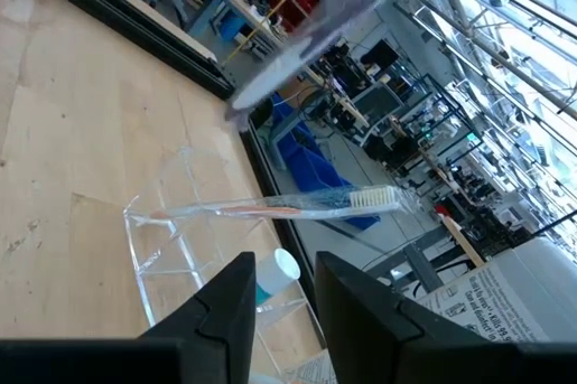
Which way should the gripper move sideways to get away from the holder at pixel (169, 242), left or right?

right

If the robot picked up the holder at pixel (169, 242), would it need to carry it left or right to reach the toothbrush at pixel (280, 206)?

right

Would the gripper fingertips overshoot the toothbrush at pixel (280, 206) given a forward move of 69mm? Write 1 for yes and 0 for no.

0

